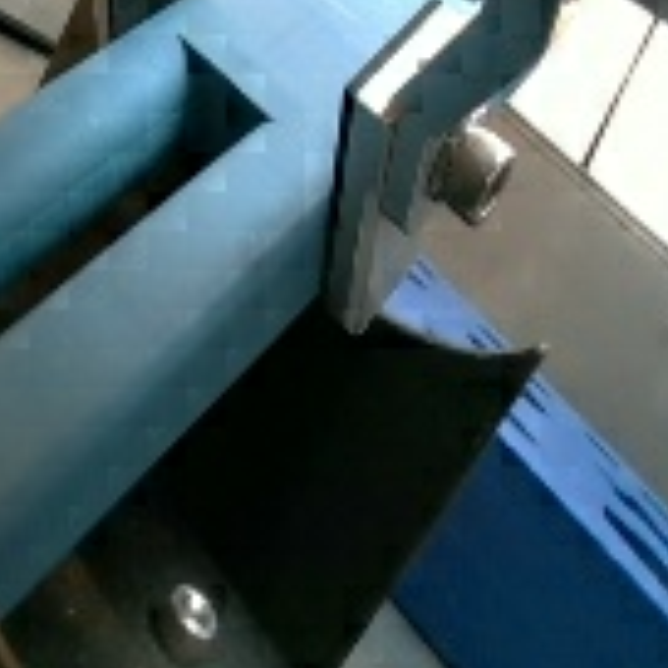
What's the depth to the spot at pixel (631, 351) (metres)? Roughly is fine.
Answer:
0.55 metres.
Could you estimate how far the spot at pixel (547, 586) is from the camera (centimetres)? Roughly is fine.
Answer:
Depth: 22 centimetres.
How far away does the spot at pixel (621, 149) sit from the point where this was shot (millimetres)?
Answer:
Maybe 632 millimetres.
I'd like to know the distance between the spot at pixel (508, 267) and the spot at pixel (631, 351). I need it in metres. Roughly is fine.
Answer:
Just about 0.09 metres.
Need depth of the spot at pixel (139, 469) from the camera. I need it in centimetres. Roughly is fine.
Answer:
10 centimetres or so.
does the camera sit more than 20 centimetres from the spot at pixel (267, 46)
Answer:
no
